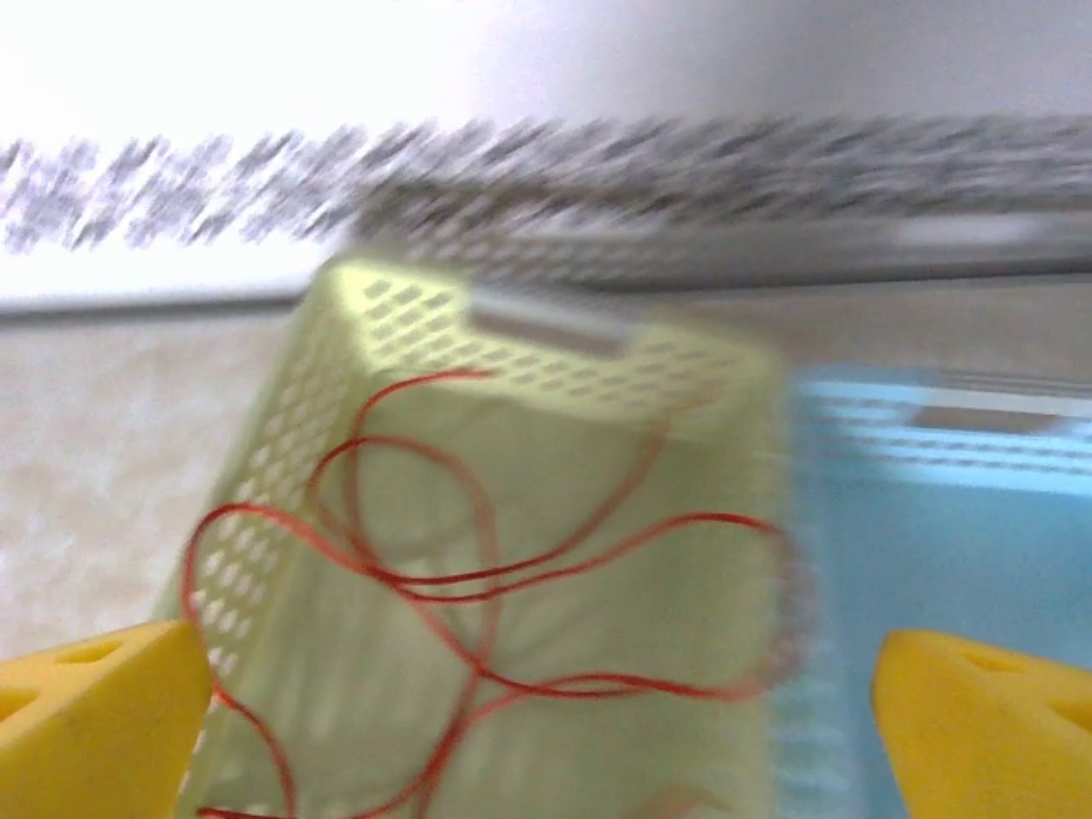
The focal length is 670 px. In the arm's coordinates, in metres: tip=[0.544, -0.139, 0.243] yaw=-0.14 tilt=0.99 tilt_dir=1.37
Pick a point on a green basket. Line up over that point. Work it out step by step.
Green basket: at (316, 647)
Going straight down, the gripper lands at: (490, 760)
Offset right in the image ≈ -0.080 m
Offset up in the image ≈ 0.044 m
Image right, in the arm's axes = (cos(yaw), sin(yaw)) = (cos(-0.14), sin(-0.14)) = (0.990, -0.140)
Image up, in the arm's axes = (-sin(yaw), cos(yaw)) = (0.140, 0.990)
Move = offset right × image right + offset up × image up = -0.080 × (0.990, -0.140) + 0.044 × (0.140, 0.990) = (-0.073, 0.055) m
Target = tip + move = (0.544, -0.139) + (-0.073, 0.055) = (0.471, -0.084) m
Length of the move = √((-0.073)² + 0.055²) = 0.091 m
Lined up before moving (within 0.02 m)? 0.091 ≥ 0.02, so no
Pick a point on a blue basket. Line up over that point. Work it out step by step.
Blue basket: at (946, 485)
Going straight down, the gripper lands at: (490, 760)
Offset right in the image ≈ 0.237 m
Offset up in the image ≈ 0.131 m
Image right, in the arm's axes = (cos(yaw), sin(yaw)) = (cos(-0.14), sin(-0.14)) = (0.990, -0.140)
Image up, in the arm's axes = (-sin(yaw), cos(yaw)) = (0.140, 0.990)
Move = offset right × image right + offset up × image up = 0.237 × (0.990, -0.140) + 0.131 × (0.140, 0.990) = (0.253, 0.097) m
Target = tip + move = (0.544, -0.139) + (0.253, 0.097) = (0.797, -0.042) m
Length of the move = √(0.253² + 0.097²) = 0.271 m
Lined up before moving (within 0.02 m)? 0.271 ≥ 0.02, so no
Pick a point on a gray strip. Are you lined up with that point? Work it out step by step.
Gray strip: at (415, 178)
Going straight down, the gripper lands at: (490, 760)
Offset right in the image ≈ -0.052 m
Offset up in the image ≈ 0.260 m
Image right, in the arm's axes = (cos(yaw), sin(yaw)) = (cos(-0.14), sin(-0.14)) = (0.990, -0.140)
Image up, in the arm's axes = (-sin(yaw), cos(yaw)) = (0.140, 0.990)
Move = offset right × image right + offset up × image up = -0.052 × (0.990, -0.140) + 0.260 × (0.140, 0.990) = (-0.015, 0.265) m
Target = tip + move = (0.544, -0.139) + (-0.015, 0.265) = (0.529, 0.126) m
Length of the move = √((-0.015)² + 0.265²) = 0.265 m
Lined up (within 0.02 m)? 0.265 ≥ 0.02, so no
